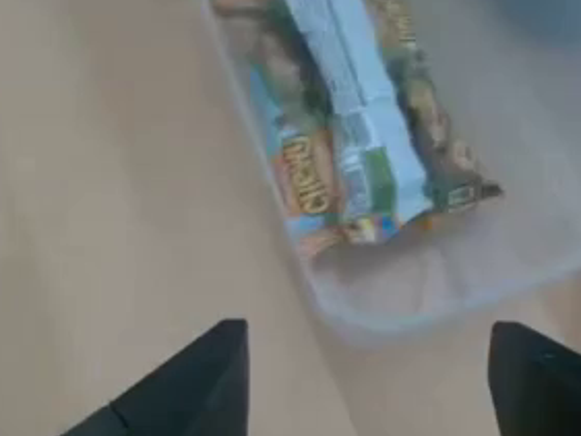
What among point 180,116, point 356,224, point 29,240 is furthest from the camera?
point 180,116

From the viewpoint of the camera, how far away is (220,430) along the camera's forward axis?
0.313ft

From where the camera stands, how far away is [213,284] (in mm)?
276

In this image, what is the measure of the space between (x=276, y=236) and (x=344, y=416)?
80 mm

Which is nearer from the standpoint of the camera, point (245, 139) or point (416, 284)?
point (416, 284)

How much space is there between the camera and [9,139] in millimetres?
300

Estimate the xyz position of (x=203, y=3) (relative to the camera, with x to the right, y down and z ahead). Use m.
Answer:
(-0.042, -0.104, 0.331)

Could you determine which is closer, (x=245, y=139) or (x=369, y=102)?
(x=369, y=102)

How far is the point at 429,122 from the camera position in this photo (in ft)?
0.90

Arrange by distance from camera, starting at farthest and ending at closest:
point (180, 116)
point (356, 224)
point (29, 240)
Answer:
point (180, 116)
point (29, 240)
point (356, 224)

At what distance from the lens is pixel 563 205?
0.962 feet

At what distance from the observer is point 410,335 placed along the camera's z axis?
0.885 feet

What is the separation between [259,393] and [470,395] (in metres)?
0.08

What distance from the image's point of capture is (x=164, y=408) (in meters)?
0.07

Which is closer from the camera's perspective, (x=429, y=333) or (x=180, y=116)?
(x=429, y=333)

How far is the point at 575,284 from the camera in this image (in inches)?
11.01

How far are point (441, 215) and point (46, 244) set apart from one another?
165mm

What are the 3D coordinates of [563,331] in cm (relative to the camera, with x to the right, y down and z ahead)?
(11.3, 4.7, 27.2)

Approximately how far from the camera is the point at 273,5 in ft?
0.97

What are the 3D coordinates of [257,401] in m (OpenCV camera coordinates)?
(-0.013, 0.072, 0.258)

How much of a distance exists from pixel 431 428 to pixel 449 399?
0.01 meters

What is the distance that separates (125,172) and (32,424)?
0.364ft

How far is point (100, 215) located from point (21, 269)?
3.9cm
